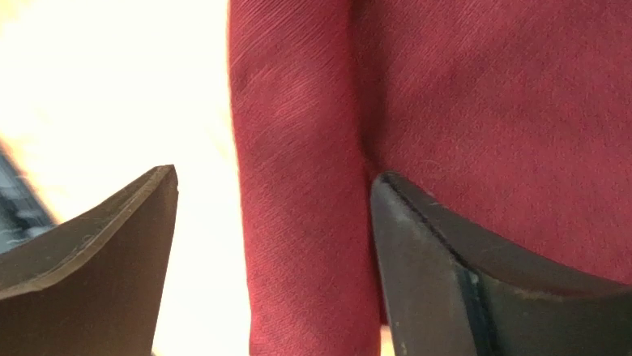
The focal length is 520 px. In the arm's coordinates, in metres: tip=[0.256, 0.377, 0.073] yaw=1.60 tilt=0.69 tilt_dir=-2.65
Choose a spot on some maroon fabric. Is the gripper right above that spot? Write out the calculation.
Maroon fabric: pixel (516, 25)
Where the gripper would land: (300, 149)
Error right in the image ≈ 0.063 m
Error up in the image ≈ 0.040 m
Image right, in the arm's axes = (cos(yaw), sin(yaw)) = (cos(1.60), sin(1.60)) = (-0.029, 1.000)
Image up, in the arm's axes = (-sin(yaw), cos(yaw)) = (-1.000, -0.029)
Move = error right × image right + error up × image up = 0.063 × (-0.029, 1.000) + 0.040 × (-1.000, -0.029) = (-0.042, 0.062) m
Target = tip + move = (0.256, 0.377) + (-0.042, 0.062) = (0.214, 0.439) m
Length of the move = √((-0.042)² + 0.062²) = 0.075 m
Lined up (within 0.02 m)? 0.075 ≥ 0.02, so no
